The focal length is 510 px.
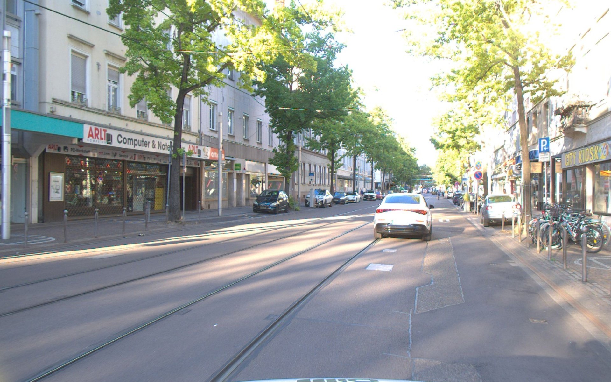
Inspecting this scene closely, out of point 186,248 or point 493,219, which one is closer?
point 186,248

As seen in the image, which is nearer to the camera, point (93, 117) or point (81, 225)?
point (81, 225)

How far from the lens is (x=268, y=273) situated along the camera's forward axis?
9.50 m

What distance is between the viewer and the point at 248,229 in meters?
20.4

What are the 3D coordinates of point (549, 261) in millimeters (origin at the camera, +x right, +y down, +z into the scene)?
(5463, 1610, 11763)

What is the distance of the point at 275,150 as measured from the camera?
42.9 meters

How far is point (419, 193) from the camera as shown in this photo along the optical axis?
17.3m

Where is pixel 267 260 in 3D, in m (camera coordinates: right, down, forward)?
(-0.93, 1.51, 11.19)

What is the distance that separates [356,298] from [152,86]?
18010 mm

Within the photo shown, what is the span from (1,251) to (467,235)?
1509cm

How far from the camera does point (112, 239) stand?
16.9 metres

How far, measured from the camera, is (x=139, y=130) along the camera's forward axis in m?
28.0

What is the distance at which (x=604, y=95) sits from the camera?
76.3ft

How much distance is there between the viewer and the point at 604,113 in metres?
23.4

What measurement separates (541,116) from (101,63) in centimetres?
2939

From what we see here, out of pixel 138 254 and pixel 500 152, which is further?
pixel 500 152

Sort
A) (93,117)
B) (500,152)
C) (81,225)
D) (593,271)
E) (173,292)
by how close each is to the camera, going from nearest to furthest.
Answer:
(173,292) < (593,271) < (81,225) < (93,117) < (500,152)

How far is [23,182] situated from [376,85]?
57.7m

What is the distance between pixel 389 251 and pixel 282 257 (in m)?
2.94

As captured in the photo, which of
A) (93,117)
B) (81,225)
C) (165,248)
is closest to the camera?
(165,248)

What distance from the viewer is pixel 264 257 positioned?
11842 millimetres

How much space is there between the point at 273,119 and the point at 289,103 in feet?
16.8

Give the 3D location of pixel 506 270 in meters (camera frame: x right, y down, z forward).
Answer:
(3.94, 1.58, 10.34)
